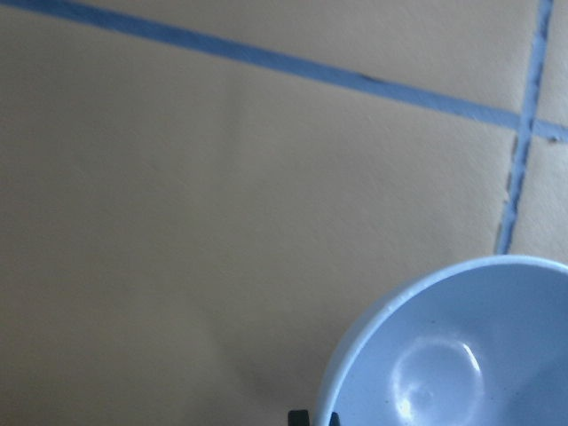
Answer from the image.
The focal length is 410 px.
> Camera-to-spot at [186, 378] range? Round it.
20 cm.
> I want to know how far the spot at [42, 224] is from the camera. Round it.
19 cm.
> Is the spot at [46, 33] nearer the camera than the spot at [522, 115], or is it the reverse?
The spot at [46, 33].
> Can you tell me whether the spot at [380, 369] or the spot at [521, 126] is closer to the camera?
The spot at [380, 369].
